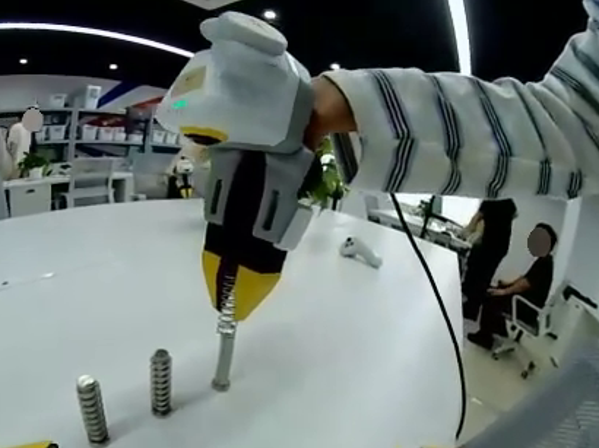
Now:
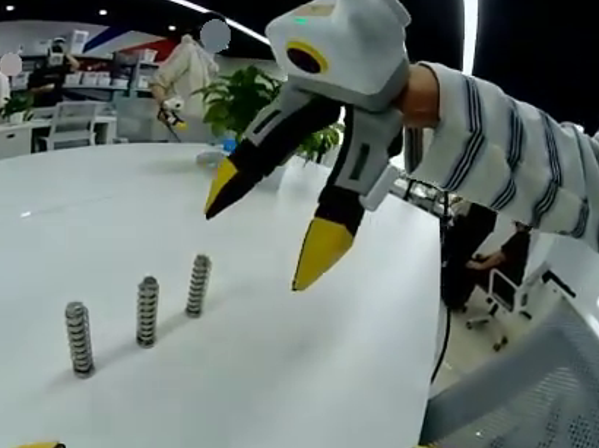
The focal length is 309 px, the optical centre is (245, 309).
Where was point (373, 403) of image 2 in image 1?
out of view
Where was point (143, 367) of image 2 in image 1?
[159, 437]
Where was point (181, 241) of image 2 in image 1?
[193, 308]
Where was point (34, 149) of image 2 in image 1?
[53, 205]
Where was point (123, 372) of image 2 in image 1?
[138, 444]
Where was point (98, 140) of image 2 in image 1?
[117, 197]
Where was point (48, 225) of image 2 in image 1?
[65, 288]
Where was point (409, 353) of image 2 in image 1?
[435, 404]
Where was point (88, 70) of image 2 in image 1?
[103, 125]
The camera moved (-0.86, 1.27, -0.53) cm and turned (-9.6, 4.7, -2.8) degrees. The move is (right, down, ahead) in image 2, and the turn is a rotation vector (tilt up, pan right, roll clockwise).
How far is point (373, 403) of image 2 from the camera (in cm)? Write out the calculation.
Match in image 1: out of view, so can't triangulate
Estimated depth ≈ 24.3 cm
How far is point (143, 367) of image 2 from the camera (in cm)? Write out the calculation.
Match in image 1: (159, 437)
Lens distortion: too large to triangulate
Estimated depth ≈ 22.1 cm
